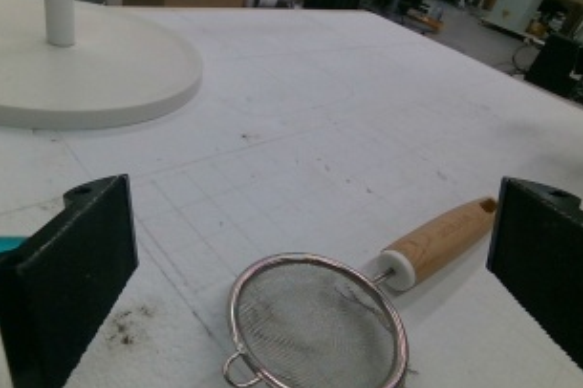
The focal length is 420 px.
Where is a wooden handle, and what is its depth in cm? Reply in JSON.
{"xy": [436, 243], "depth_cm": 20.8}
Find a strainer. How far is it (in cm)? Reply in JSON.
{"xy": [314, 320], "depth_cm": 17.6}
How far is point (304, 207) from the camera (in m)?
0.24
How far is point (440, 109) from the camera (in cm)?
42.1
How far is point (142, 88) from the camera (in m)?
0.28
